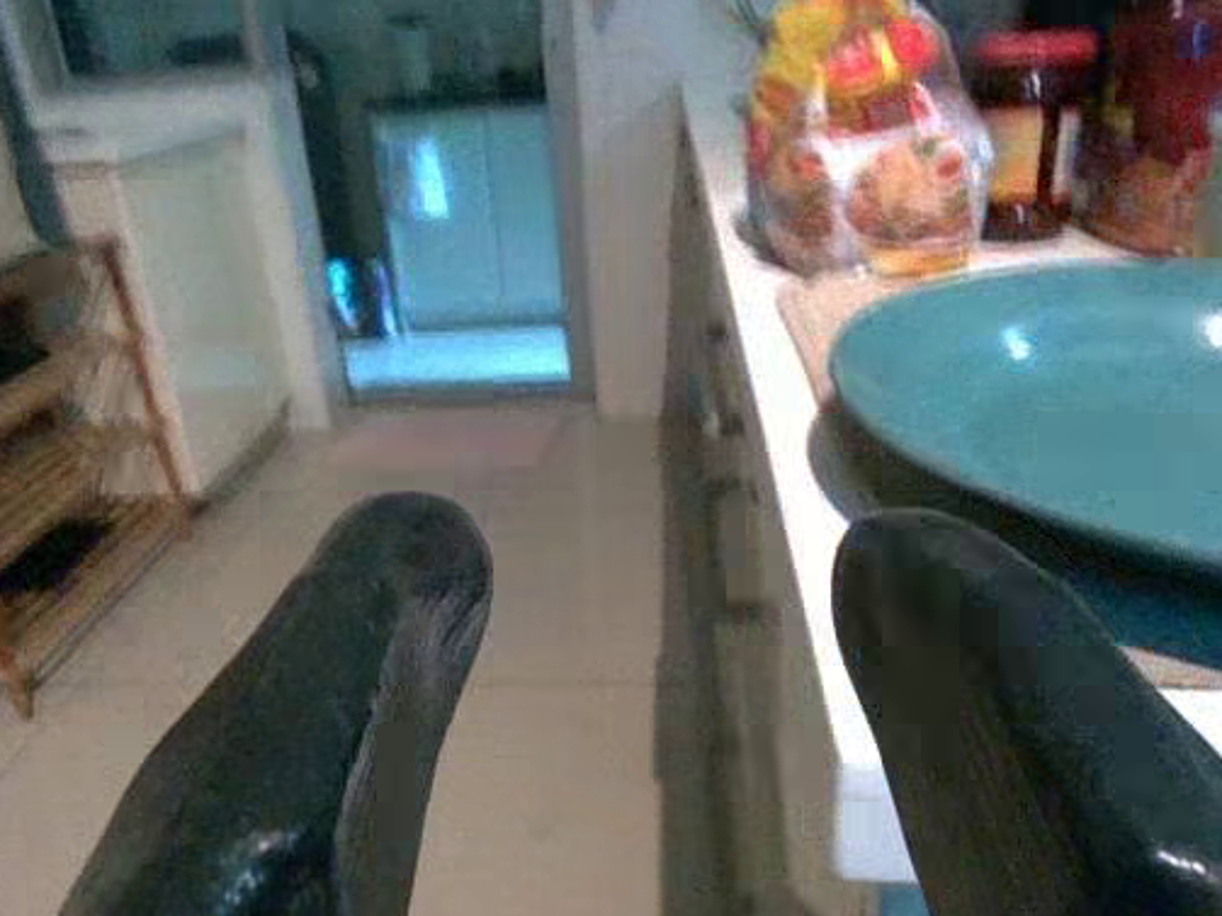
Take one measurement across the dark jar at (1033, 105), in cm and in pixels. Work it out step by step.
Real size ≈ 10.9 cm
Endpoints: (1033, 32), (1033, 239)
Apparent size = 239 − 32 = 207 px
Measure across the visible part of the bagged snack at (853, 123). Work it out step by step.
Real size ≈ 11.8 cm
Endpoints: (749, 123), (980, 123)
Apparent size = 980 − 749 = 231 px
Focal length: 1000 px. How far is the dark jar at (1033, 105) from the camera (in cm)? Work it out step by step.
Depth = focal length × real size / apparent size = 1000 × 10.9 / 207 = 52.7 cm
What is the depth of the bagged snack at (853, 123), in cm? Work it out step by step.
Depth = focal length × real size / apparent size = 1000 × 11.8 / 231 = 51.1 cm
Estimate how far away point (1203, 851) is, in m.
0.057
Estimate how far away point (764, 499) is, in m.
0.315
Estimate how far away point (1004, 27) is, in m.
0.584
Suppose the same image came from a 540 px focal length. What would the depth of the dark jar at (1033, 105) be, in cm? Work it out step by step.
Depth = focal length × real size / apparent size = 540 × 10.9 / 207 = 28.4 cm
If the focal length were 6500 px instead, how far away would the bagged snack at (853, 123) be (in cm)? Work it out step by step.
Depth = focal length × real size / apparent size = 6500 × 11.8 / 231 = 332.0 cm
